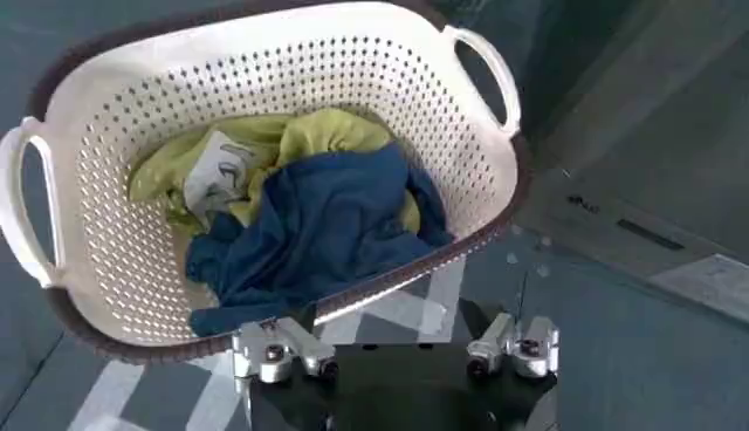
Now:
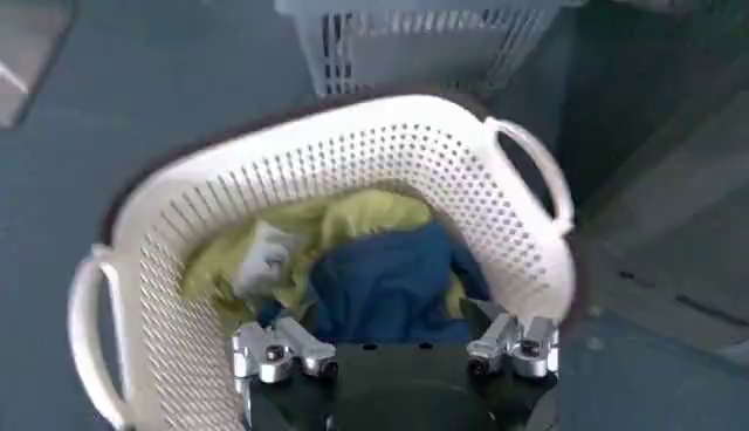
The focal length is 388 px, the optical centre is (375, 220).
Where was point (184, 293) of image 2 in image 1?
[130, 195]
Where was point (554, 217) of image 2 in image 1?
[503, 124]
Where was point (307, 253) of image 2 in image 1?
[263, 168]
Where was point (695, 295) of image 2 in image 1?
[634, 218]
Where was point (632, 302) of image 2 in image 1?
[578, 230]
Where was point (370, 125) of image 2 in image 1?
[330, 35]
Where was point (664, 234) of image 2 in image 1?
[607, 151]
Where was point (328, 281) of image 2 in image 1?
[282, 194]
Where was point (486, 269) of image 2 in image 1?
[441, 190]
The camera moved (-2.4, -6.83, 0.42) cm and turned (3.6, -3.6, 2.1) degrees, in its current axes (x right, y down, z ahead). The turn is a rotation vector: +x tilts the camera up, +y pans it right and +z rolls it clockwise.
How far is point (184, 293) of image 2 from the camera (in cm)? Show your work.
In image 1: (130, 195)
Lens distortion: small
With the camera's turn undone = (130, 195) rotated by (-3.6, 3.6, -2.1) degrees = (163, 228)
Parallax in y = 228 - 293 = -65 px
Pixels from centre = 228 - 220 = 8 px
Depth = (focal length * move down - pixels from centre * move ahead) / parallax = (388 * (-6.83) - 8 * 0.42) / (-65) = (-2650.04 - 3.36) / (-65) = -2653.4 / (-65) = 40.8 cm
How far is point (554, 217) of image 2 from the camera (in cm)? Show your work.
In image 1: (503, 124)
Lens distortion: small
With the camera's turn undone = (503, 124) rotated by (-3.6, 3.6, -2.1) degrees = (525, 143)
Parallax in y = 143 - 217 = -74 px
Pixels from centre = 143 - 220 = -77 px
Depth = (focal length * move down - pixels from centre * move ahead) / parallax = (388 * (-6.83) - (-77) * 0.42) / (-74) = (-2650.04 - (-32.34)) / (-74) = -2617.7 / (-74) = 35.4 cm
